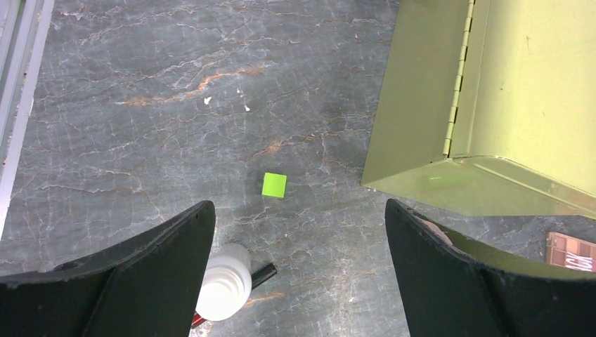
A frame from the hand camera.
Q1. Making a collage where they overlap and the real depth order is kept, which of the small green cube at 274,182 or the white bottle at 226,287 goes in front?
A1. the white bottle

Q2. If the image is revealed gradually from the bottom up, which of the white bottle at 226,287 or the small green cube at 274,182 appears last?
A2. the small green cube

